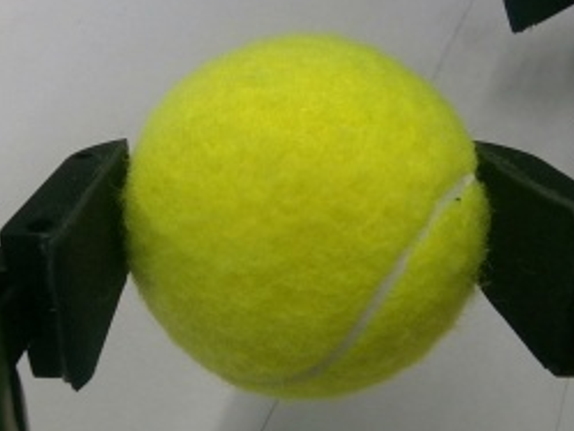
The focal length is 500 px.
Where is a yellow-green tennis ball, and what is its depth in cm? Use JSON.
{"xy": [307, 213], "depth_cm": 7.7}
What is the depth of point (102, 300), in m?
0.09
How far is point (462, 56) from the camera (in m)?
0.27
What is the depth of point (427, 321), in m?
0.09
